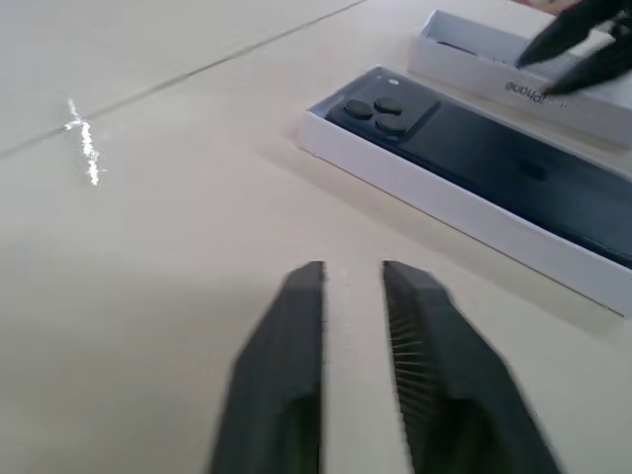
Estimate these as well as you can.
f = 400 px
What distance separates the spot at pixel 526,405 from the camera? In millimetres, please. Approx. 61 mm.
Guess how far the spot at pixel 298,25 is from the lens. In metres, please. Approx. 0.316 m.
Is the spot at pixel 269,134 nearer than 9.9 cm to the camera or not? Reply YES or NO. NO.
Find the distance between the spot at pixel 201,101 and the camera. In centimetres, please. Approx. 21.6 cm.
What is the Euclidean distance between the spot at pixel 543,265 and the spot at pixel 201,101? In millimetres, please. Approx. 188 mm.
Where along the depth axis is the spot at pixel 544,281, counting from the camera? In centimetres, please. Approx. 17.0 cm.
